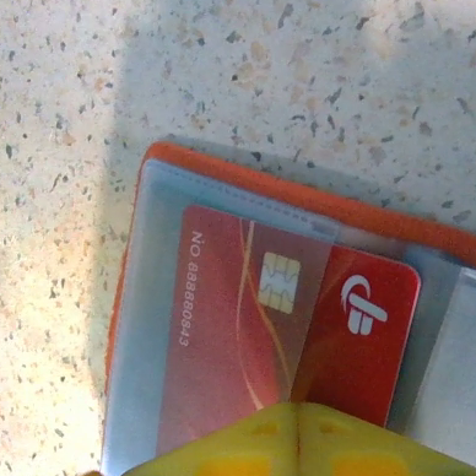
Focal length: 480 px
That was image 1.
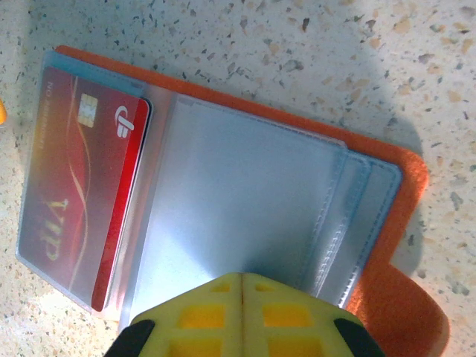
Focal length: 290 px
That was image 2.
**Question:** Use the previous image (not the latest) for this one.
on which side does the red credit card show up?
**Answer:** right

